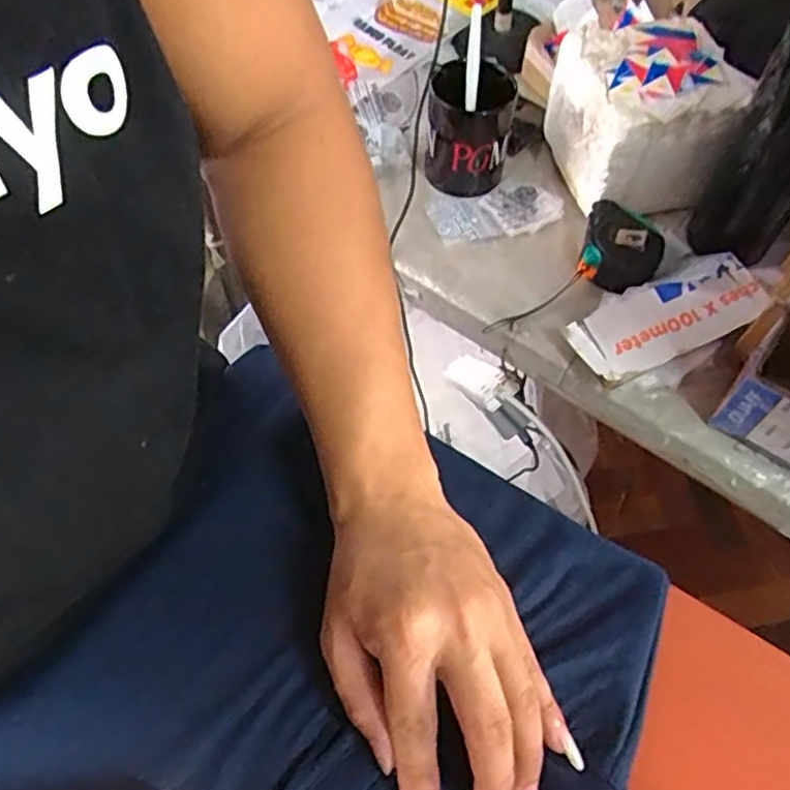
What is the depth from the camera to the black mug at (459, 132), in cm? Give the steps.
Edges: (481, 60), (467, 198)
Real size parallel to the image plane ≈ 13.6 cm
Size in pixels = √((481 − 467)² + (198 − 60)²) = 139 px
Focal length ≈ 680 px
Depth = focal length × real size ÷ size in pixels = 680 × 13.6 ÷ 139 = 66.5 cm
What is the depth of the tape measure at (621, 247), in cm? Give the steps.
Edges: (587, 216), (663, 257)
Real size parallel to the image plane ≈ 8.0 cm
Size in pixels = √((663 − 587)² + (257 − 216)²) = 86 px
Depth = focal length × real size ÷ size in pixels = 680 × 8.0 ÷ 86 = 63.3 cm
